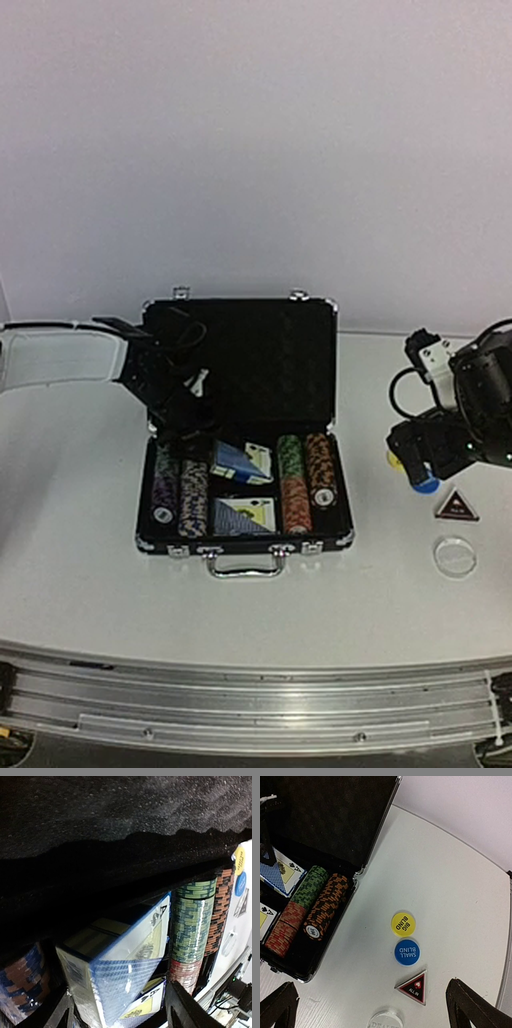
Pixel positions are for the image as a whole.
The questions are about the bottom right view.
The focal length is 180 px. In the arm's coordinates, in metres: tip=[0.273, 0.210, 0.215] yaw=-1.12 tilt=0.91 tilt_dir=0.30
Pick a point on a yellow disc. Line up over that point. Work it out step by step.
Yellow disc: pixel (403, 924)
Where the gripper would land: (348, 985)
Offset right in the picture ≈ 0.105 m
Offset up in the picture ≈ 0.115 m
Picture right, in the arm's axes = (cos(yaw), sin(yaw)) = (cos(-1.12), sin(-1.12)) = (0.436, -0.900)
Picture up, in the arm's axes = (-sin(yaw), cos(yaw)) = (0.900, 0.436)
Move = offset right × picture right + offset up × picture up = 0.105 × (0.436, -0.900) + 0.115 × (0.900, 0.436) = (0.149, -0.044) m
New position = tip + move = (0.273, 0.210) + (0.149, -0.044) = (0.422, 0.166) m
Distance to move = √(0.149² + (-0.044)²) = 0.155 m
Already lined up (within 0.02 m)? 0.155 ≥ 0.02, so no
